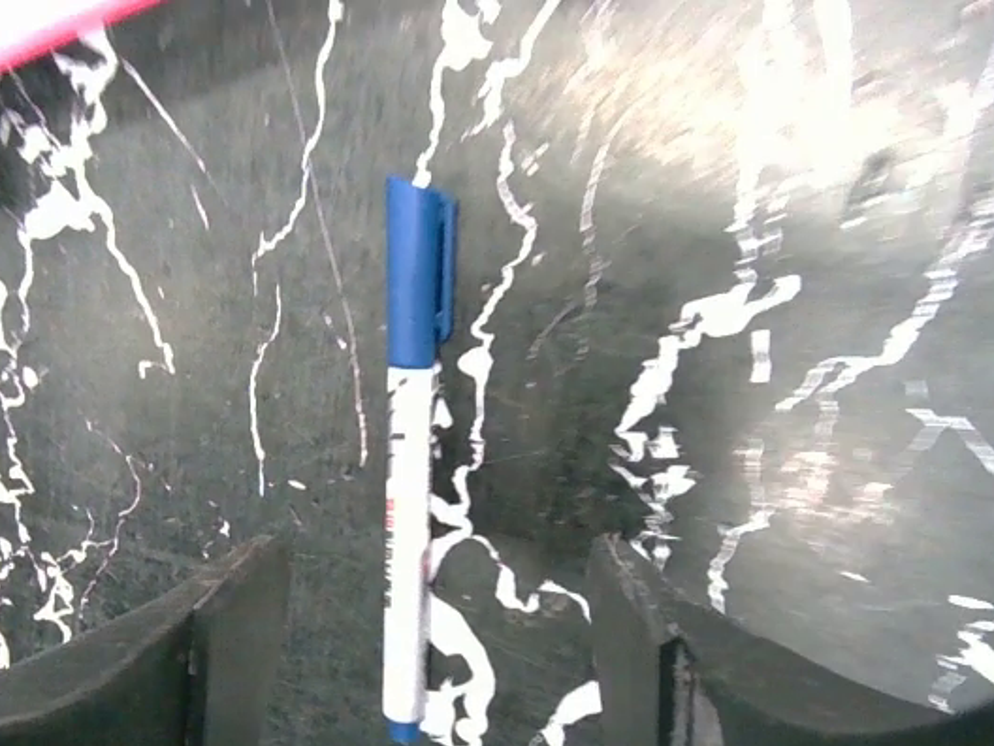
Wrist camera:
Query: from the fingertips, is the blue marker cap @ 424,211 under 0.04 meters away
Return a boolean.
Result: False
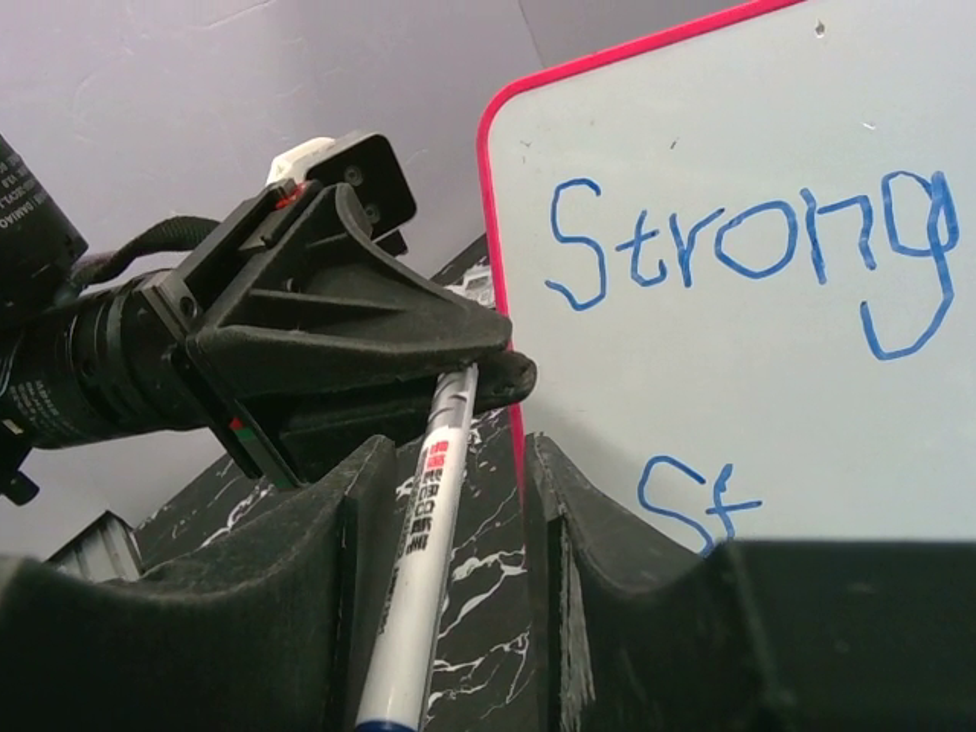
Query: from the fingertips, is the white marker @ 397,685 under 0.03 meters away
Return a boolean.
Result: False
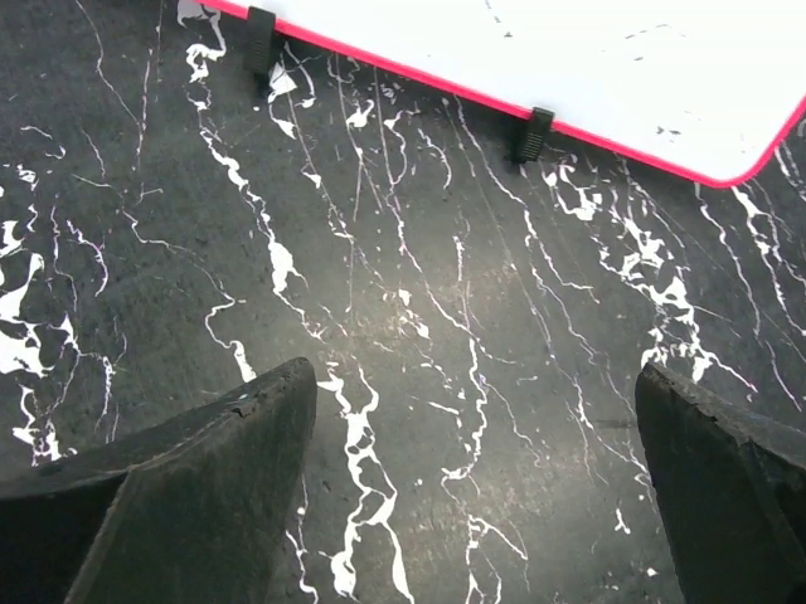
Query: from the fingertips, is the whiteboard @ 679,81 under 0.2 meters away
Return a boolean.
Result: False
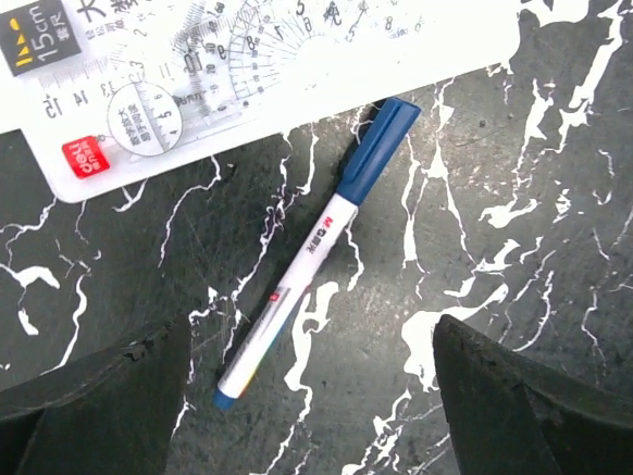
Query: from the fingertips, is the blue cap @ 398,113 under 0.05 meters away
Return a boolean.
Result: False
